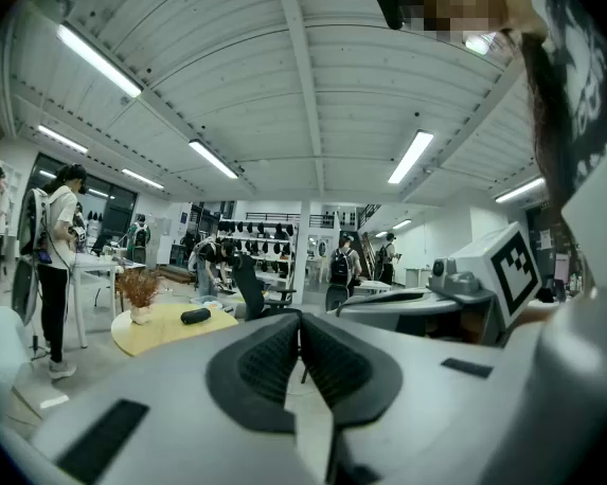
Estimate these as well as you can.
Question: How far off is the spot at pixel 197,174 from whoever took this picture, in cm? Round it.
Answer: 342 centimetres

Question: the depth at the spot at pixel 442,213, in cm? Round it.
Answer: 365 centimetres

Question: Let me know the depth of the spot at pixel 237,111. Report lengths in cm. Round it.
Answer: 166 centimetres

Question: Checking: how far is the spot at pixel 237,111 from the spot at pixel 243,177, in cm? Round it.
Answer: 205 centimetres

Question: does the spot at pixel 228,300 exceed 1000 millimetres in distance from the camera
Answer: Yes

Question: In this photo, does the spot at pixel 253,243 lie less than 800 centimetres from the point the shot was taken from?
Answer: Yes

